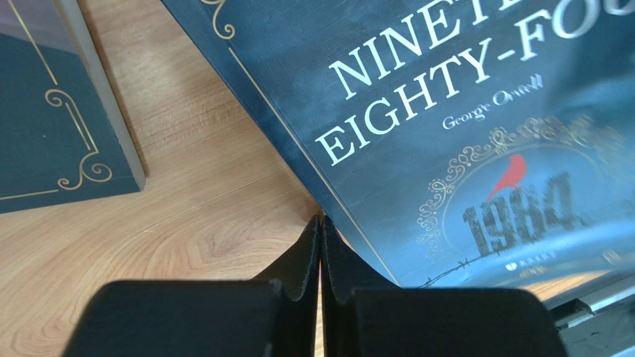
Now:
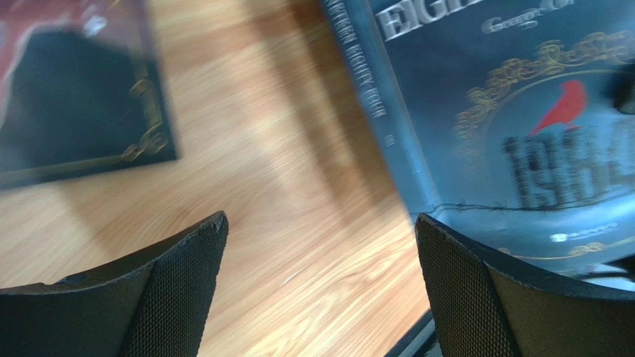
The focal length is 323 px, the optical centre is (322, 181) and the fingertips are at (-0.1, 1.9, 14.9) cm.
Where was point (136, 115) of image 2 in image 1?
[60, 132]
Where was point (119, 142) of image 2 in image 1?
[39, 176]
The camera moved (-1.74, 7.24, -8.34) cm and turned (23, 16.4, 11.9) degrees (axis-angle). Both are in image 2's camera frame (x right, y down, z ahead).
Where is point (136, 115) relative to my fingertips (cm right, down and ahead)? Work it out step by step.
Match in image 1: (60, 132)
Lens distortion: small
With the camera's turn undone = (60, 132) rotated by (-23, -16.4, -11.9) degrees = (-168, 366)
Disparity in x = -168 − 136 = -304 px
Pixels from centre = -168 − 322 = -490 px
Depth = (focal length × move right − pixels from centre × move ahead) / disparity = (323 × (-1.74) − (-490) × (-8.34)) / (-304) = (-562.02 − 4086.6) / (-304) = -4648.62 / (-304) = 15.3 cm
Right of the camera = (x − centre x) × depth / focal length = (136 − 322) × 15.3 / 323 = -8.8 cm
Down from the camera = (y − centre y) × depth / focal length = (115 − 181) × 15.3 / 323 = -3.1 cm
Offset = (right, down, depth) − fingertips = (-8.8, -3.1, 15.3) − (-0.1, 1.9, 14.9) = (-8.7, -5.0, 0.4) cm
Is that point where the fingertips would close? no
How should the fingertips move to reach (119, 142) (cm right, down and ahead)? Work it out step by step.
Match in image 1: (39, 176)
Lens distortion: small
With the camera's turn undone = (39, 176) rotated by (-23, -16.4, -11.9) degrees = (-237, 456)
Disparity in x = -237 − 119 = -356 px
Pixels from centre = -237 − 322 = -559 px
Depth = (focal length × move right − pixels from centre × move ahead) / disparity = (323 × (-1.74) − (-559) × (-8.34)) / (-356) = (-562.02 − 4662.06) / (-356) = -5224.08 / (-356) = 14.7 cm
Right of the camera = (x − centre x) × depth / focal length = (119 − 322) × 14.7 / 323 = -9.2 cm
Down from the camera = (y − centre y) × depth / focal length = (142 − 181) × 14.7 / 323 = -1.8 cm
Offset = (right, down, depth) − fingertips = (-9.2, -1.8, 14.7) − (-0.1, 1.9, 14.9) = (-9.1, -3.7, -0.2) cm
Is that point where the fingertips would close? no
